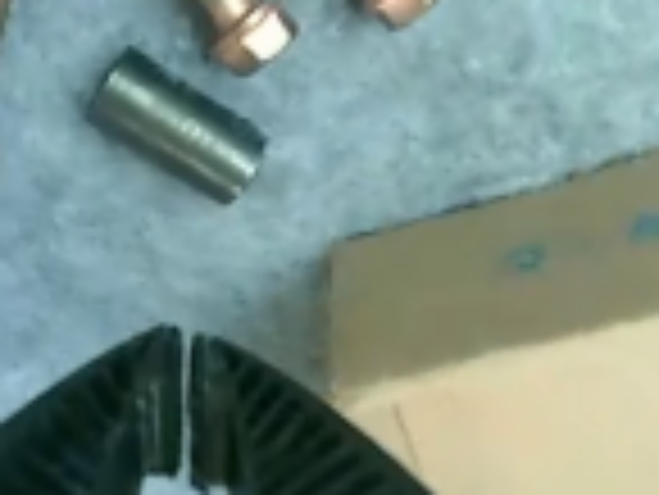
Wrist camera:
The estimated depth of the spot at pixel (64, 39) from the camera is 178 mm.
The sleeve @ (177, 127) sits 173 mm from the camera.
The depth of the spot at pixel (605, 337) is 151 mm.
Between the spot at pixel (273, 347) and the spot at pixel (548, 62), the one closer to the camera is the spot at pixel (548, 62).
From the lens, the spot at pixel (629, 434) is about 225 mm away.
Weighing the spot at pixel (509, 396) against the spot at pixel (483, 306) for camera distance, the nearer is the spot at pixel (483, 306).
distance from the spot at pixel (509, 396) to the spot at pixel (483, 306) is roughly 63 mm
